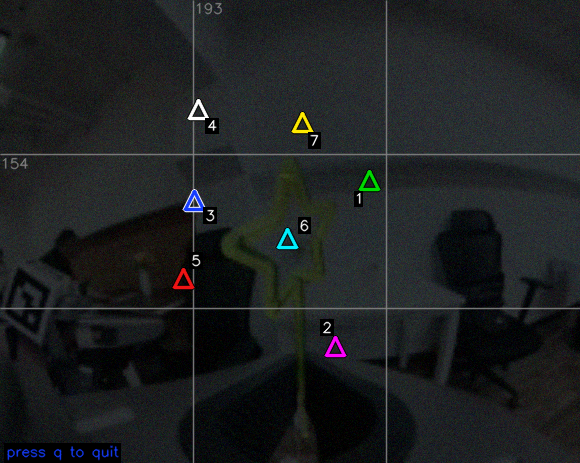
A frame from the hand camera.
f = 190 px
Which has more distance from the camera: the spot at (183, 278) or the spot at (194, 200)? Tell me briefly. The spot at (194, 200).
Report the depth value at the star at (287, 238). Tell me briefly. 50.4 in or so.
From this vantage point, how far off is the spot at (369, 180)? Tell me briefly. I'd estimate 46.9 in.
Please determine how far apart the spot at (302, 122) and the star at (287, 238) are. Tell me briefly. Estimated: 29.6 in.
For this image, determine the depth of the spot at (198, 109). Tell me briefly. The spot at (198, 109) sits about 42.1 in away.
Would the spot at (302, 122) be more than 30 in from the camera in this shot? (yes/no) yes
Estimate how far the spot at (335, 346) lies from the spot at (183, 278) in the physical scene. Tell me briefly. Approximately 45.5 in.
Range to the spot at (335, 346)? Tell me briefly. Somewhere near 47.4 in.
